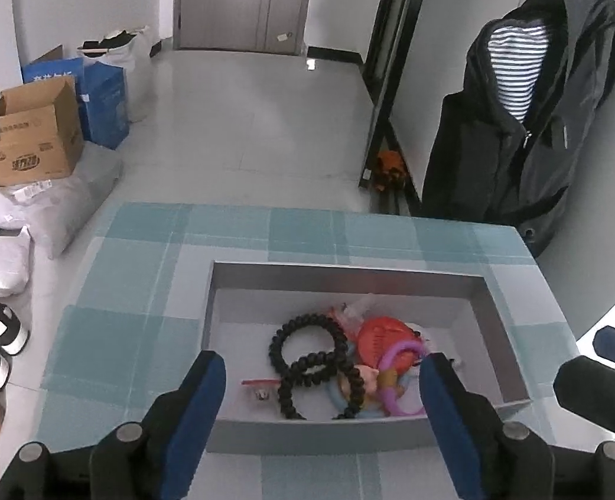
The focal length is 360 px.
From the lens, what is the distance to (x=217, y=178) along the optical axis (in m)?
1.067

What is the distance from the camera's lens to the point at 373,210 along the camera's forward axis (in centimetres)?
104.0

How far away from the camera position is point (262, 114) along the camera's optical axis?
141.8 cm

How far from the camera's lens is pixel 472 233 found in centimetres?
36.0

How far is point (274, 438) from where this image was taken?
0.158 metres

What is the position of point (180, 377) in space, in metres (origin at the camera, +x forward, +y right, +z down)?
(0.213, -0.082, 0.081)

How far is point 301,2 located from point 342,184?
4.930ft

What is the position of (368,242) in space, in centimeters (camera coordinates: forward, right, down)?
(33.0, 5.6, -0.7)

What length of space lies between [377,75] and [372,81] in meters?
0.050

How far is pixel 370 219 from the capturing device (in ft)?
1.162

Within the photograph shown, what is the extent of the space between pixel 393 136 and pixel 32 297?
122.4cm

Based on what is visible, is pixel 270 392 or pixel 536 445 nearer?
pixel 536 445

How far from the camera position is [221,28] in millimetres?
1954

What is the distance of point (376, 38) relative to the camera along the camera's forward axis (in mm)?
1790

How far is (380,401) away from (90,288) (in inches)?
8.95

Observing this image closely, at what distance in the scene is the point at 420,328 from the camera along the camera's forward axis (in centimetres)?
25.8

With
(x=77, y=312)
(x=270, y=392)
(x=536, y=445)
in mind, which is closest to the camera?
(x=536, y=445)

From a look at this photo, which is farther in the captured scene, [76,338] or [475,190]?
[475,190]

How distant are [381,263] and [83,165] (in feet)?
2.977

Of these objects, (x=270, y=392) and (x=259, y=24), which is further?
(x=259, y=24)

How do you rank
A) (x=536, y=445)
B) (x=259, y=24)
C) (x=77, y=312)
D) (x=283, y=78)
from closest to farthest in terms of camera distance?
(x=536, y=445), (x=77, y=312), (x=283, y=78), (x=259, y=24)

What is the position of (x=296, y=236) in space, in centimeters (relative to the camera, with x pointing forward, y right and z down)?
(32.2, -0.9, -1.2)

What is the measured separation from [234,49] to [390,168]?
1.615m
